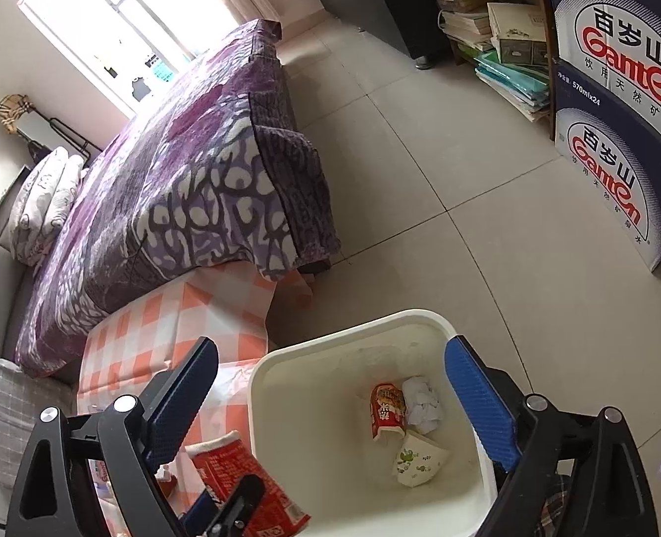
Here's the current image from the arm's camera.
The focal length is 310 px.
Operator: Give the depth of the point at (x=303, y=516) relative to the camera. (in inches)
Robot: It's roughly 6.4in from the lens.
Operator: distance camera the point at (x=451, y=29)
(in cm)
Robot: Looks like 64.7cm.
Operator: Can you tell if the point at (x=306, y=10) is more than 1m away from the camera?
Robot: yes
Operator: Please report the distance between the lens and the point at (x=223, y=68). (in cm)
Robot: Close to 71.1cm.
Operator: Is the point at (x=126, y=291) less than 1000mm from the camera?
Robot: yes
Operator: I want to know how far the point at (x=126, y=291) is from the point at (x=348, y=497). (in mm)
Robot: Estimated: 571mm.
